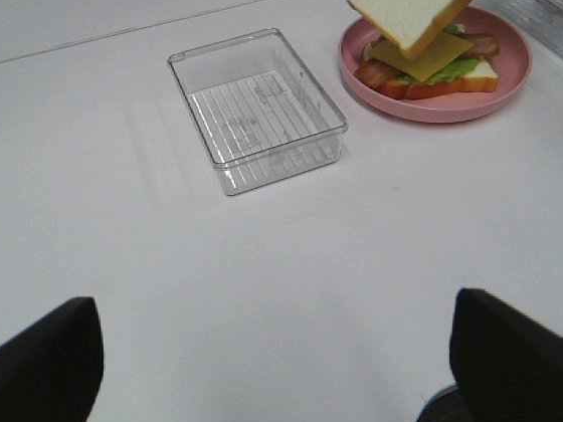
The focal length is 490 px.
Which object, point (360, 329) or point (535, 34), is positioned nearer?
point (360, 329)

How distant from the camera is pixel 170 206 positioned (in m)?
0.472

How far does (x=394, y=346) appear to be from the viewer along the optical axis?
1.231ft

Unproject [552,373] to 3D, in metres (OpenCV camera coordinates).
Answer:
(0.045, 0.027, 0.084)

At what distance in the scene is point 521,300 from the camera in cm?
39.4

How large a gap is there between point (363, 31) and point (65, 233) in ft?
1.369

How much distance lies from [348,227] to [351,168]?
0.074m

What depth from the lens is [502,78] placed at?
0.557 meters

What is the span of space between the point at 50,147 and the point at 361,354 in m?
0.388

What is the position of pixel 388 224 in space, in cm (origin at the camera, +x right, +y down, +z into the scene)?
(9.6, 1.2, 44.7)

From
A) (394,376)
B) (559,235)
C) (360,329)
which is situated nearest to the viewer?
(394,376)

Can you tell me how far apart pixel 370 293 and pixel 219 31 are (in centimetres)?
43.1

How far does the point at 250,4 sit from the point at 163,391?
0.548 meters

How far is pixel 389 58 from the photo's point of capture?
0.549 meters

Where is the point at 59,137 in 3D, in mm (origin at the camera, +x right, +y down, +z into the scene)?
(-243, -81, 542)

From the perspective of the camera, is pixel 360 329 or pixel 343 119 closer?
pixel 360 329

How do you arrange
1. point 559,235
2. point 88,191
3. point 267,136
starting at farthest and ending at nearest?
point 267,136, point 88,191, point 559,235

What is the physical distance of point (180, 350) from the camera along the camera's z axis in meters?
0.380

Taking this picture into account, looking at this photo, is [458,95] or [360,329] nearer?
[360,329]

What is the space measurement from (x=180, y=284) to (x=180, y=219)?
7.1 cm

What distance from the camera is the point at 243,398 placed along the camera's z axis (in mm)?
355

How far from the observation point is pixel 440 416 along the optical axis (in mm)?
356

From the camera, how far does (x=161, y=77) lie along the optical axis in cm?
60.3
